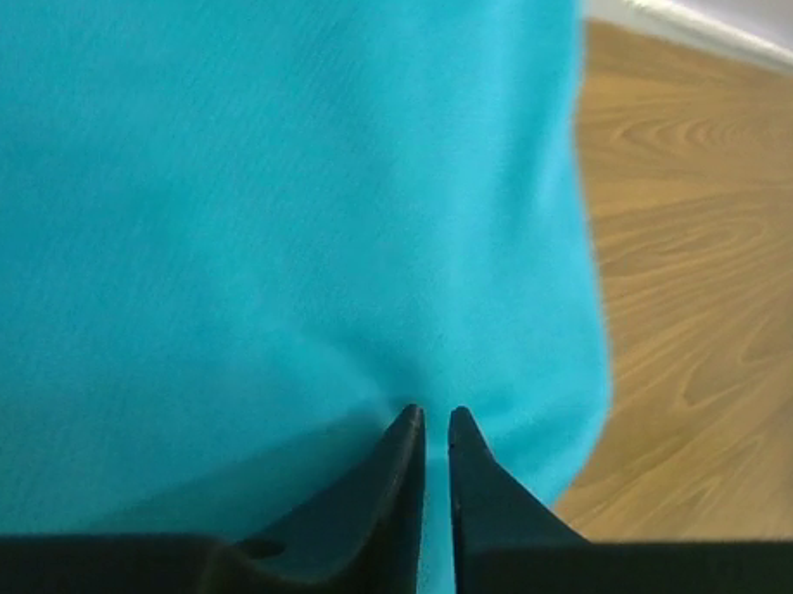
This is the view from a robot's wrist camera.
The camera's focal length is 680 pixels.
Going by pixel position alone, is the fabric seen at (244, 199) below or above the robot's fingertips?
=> above
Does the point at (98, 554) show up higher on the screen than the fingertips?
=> no
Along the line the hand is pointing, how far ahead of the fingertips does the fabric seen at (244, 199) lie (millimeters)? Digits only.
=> 22
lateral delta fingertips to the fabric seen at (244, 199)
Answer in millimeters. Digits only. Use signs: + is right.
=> -35
